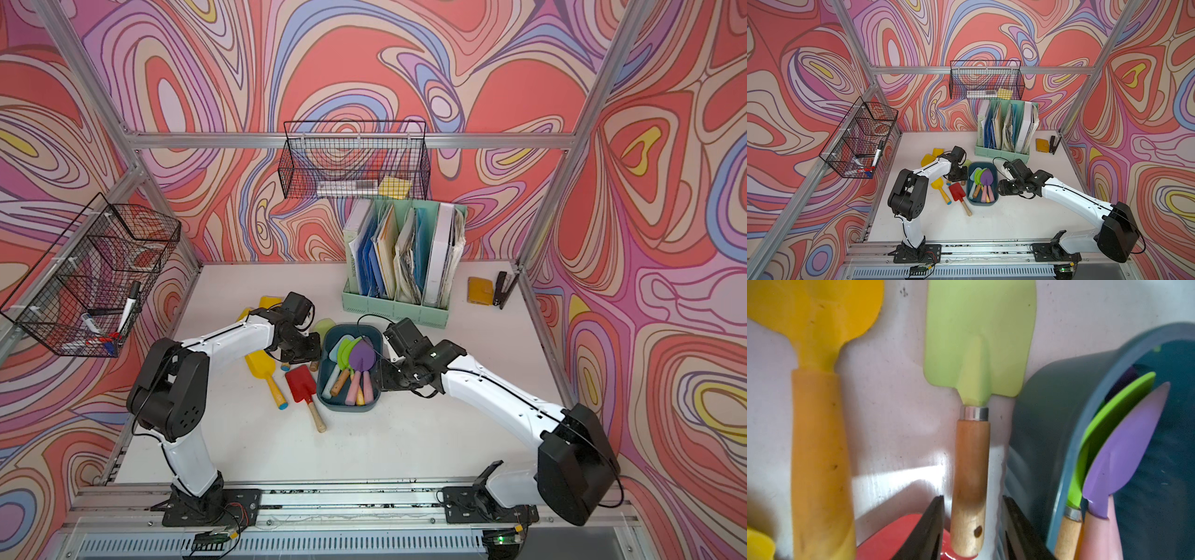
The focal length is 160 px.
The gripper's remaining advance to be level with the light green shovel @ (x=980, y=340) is 0.05 meters.
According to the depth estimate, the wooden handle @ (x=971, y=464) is 0.10 meters from the camera.
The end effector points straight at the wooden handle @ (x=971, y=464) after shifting 0.00 meters left and 0.02 meters up.
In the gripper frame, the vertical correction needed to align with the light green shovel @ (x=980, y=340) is 0.08 meters up.
